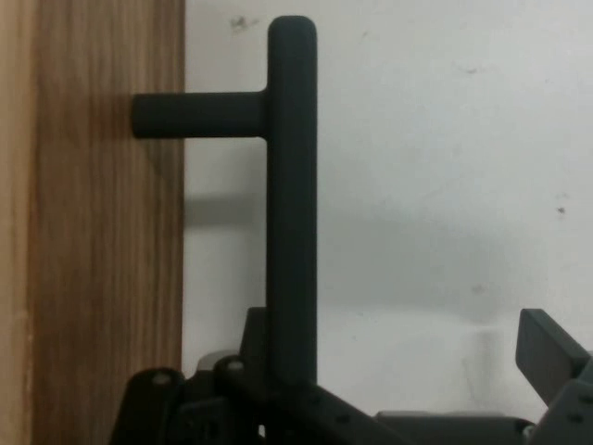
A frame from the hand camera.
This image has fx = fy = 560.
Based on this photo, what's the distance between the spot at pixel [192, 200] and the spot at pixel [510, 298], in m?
0.14 m.

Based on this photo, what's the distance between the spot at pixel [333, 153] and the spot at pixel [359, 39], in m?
0.05 m.

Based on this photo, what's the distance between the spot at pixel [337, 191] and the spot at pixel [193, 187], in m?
0.06 m.

